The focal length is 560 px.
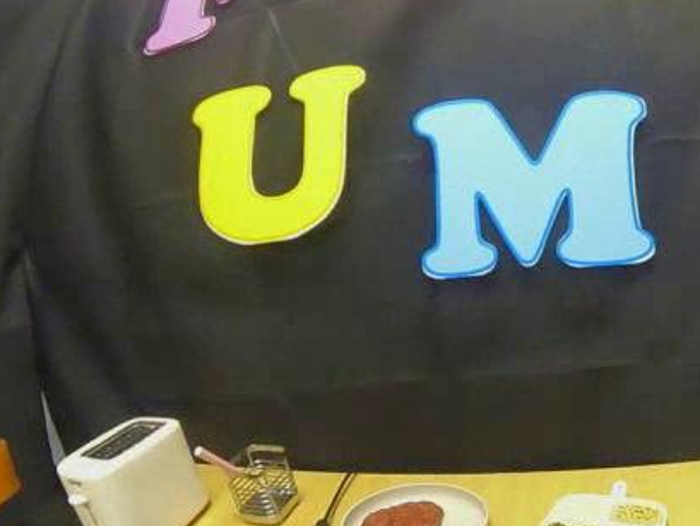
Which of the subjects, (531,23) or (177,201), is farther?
(177,201)

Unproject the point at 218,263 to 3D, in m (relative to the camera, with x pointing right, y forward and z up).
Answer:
(-0.243, 0.985, 0.007)

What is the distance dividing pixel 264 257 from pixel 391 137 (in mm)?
305

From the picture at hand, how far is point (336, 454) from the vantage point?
36.51 inches

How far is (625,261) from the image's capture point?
741 mm

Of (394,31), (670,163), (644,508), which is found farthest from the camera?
(394,31)

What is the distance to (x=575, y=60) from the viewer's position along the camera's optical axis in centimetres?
76.5

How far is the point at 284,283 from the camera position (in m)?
0.940

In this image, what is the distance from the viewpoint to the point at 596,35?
0.752 m

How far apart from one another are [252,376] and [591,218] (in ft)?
2.128

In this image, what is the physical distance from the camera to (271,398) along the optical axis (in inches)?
37.83

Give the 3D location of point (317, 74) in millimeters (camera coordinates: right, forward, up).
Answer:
(-84, 909, 359)

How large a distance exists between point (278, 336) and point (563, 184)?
0.548 m

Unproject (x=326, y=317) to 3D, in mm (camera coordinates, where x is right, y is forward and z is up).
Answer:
(-41, 917, -99)

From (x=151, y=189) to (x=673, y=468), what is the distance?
1.079m

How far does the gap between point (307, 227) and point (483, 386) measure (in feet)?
1.339

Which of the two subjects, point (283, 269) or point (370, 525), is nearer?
point (370, 525)

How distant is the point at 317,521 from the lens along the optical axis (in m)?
0.721

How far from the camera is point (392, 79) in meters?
0.870

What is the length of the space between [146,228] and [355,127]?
44.9 cm

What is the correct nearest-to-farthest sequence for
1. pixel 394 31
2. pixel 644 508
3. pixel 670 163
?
pixel 644 508 → pixel 670 163 → pixel 394 31

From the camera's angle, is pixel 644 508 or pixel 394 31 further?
pixel 394 31

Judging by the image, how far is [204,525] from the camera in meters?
0.774
